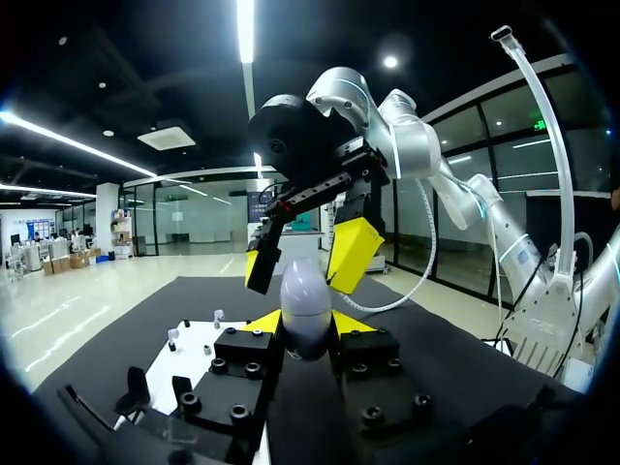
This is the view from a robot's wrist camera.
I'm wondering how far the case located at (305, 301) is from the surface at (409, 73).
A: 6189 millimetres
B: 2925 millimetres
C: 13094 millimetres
B
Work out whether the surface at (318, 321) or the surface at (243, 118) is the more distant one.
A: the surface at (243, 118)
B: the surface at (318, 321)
A
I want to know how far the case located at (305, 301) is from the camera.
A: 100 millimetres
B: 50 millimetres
A
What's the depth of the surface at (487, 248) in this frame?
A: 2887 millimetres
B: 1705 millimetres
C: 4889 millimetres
B
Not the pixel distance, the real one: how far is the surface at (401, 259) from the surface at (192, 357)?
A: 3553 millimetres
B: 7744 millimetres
A
